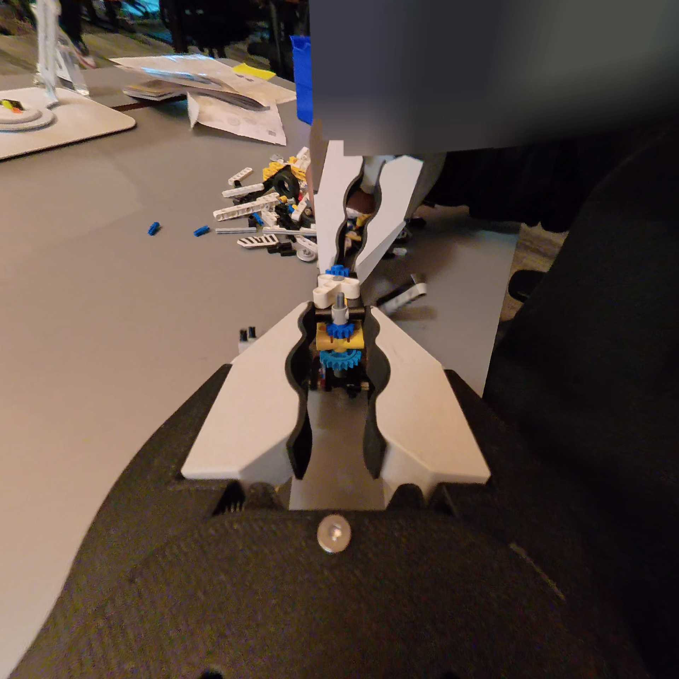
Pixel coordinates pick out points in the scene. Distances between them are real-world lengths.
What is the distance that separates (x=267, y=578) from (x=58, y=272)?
0.288 m

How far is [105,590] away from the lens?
0.046m

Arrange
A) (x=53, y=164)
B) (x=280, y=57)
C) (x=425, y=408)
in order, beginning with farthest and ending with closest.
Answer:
(x=280, y=57), (x=53, y=164), (x=425, y=408)

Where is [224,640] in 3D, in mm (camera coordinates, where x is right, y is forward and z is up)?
(-16, 39, -41)

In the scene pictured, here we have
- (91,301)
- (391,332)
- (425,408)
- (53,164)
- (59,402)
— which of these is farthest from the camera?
(53,164)

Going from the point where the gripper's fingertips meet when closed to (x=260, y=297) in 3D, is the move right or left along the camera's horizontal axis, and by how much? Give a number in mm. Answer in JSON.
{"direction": "left", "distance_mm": 68}

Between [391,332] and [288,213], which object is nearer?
[391,332]

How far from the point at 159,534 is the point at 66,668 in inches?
0.69

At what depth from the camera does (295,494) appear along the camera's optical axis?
0.159m

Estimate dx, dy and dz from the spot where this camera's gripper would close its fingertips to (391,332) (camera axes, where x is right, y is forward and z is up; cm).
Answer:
(2.1, -4.0, -1.2)

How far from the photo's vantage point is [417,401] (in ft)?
0.269

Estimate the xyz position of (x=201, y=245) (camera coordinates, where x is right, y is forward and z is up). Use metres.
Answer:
(-0.131, 0.270, 0.089)

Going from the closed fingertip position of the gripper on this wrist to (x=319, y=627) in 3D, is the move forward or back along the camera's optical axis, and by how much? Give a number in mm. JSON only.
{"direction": "back", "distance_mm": 112}

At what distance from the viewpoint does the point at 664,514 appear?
14.6 cm

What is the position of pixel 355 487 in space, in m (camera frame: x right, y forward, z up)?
(0.010, 0.167, -0.087)

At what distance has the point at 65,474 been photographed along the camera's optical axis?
146 millimetres

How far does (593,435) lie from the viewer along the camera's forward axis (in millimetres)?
185

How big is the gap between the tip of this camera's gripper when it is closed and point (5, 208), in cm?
33.0

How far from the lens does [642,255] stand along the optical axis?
0.593 ft

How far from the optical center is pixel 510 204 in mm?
323

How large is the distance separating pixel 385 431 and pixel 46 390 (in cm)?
20.9

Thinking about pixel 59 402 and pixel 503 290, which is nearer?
pixel 59 402

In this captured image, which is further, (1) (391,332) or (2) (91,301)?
(2) (91,301)

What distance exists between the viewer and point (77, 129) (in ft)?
1.158

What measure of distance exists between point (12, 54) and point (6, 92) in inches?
135.18

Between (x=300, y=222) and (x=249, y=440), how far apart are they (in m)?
0.289

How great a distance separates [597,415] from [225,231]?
1.108 ft
